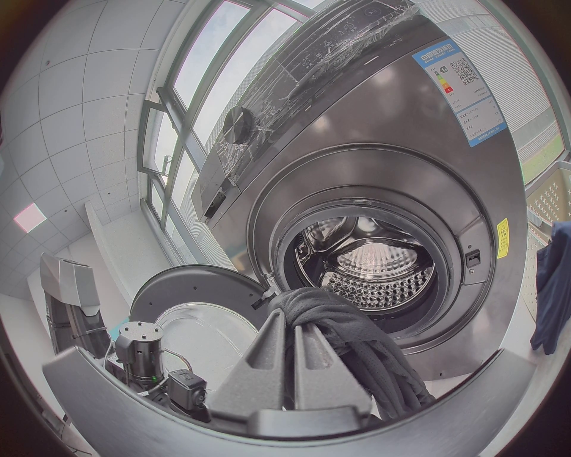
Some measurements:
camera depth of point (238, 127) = 19.6 cm.
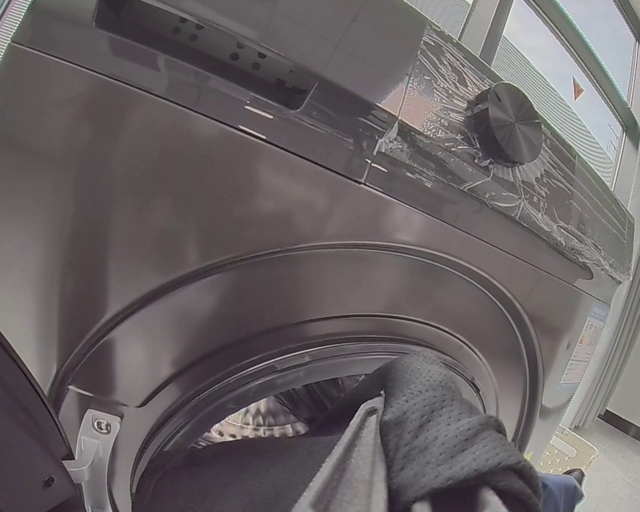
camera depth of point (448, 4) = 91.5 cm.
